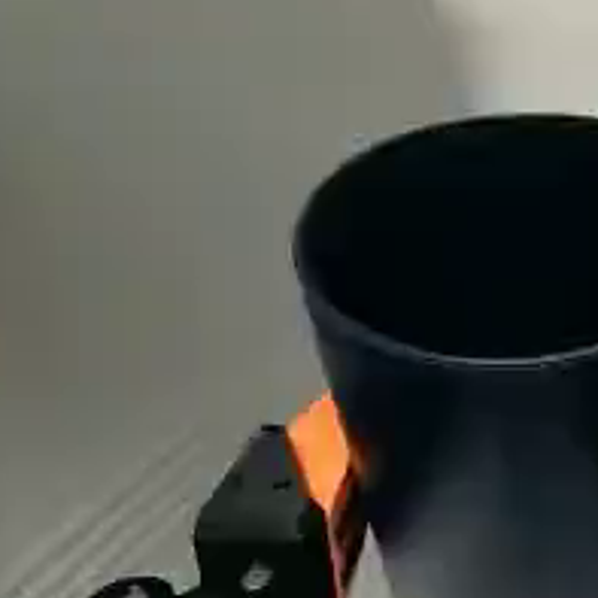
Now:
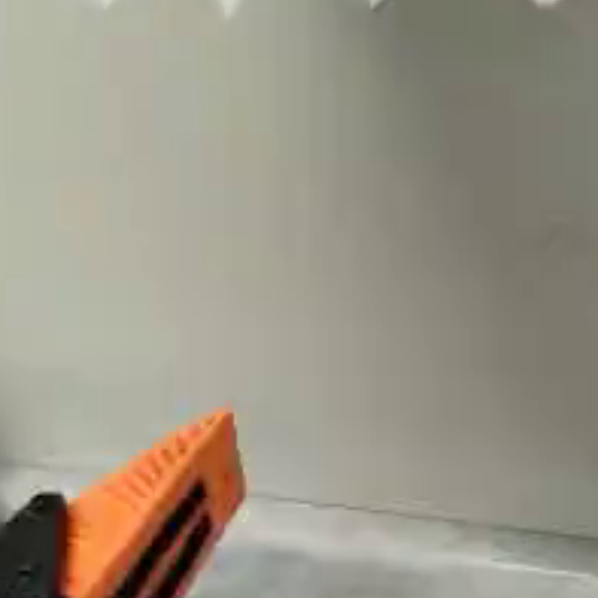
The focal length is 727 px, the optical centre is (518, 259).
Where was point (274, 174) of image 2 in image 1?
out of view
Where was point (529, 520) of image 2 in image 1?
out of view
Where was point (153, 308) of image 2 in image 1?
out of view
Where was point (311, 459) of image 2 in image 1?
out of view
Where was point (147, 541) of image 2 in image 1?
on the gripper
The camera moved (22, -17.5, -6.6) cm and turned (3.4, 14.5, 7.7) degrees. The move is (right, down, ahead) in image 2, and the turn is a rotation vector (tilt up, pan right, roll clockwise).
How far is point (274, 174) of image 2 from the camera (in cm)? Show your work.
Same point in image 1: out of view, so can't triangulate
Depth ≈ 35.2 cm
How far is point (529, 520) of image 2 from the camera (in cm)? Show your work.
Same point in image 1: out of view, so can't triangulate
Depth ≈ 43.7 cm
